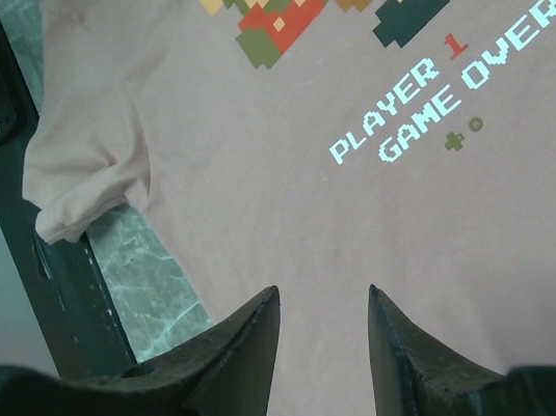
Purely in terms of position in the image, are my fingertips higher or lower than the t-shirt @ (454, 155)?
lower
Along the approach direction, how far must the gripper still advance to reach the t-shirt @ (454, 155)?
about 0.10 meters
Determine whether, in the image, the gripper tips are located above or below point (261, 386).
above
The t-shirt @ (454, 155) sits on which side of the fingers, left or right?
right
